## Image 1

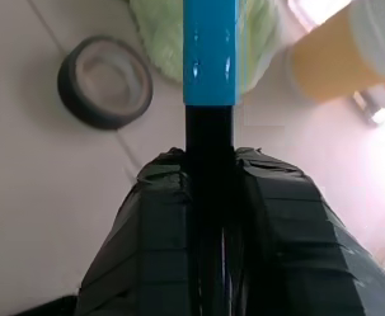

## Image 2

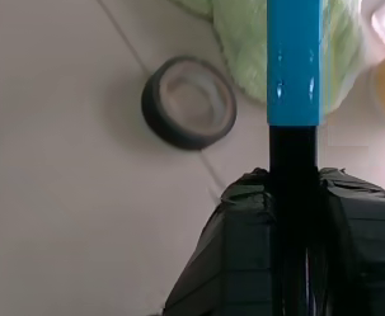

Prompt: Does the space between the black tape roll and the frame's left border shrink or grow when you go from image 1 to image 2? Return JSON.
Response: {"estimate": "grow"}

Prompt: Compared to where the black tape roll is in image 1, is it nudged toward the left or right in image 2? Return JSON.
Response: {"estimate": "right"}

